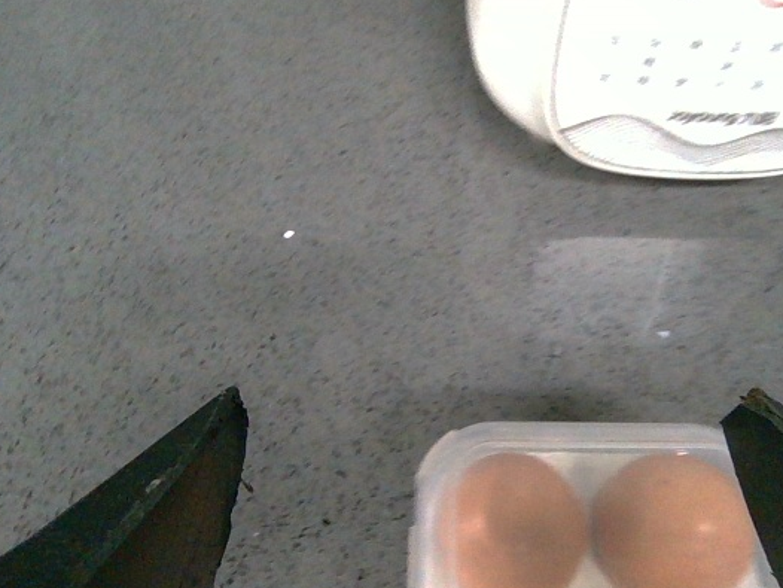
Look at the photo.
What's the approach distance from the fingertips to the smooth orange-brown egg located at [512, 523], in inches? 0.7 in
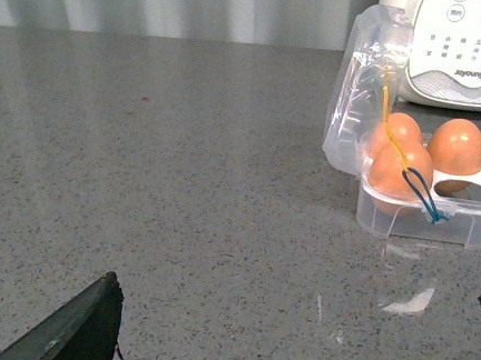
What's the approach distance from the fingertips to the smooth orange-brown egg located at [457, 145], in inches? 8.7 in
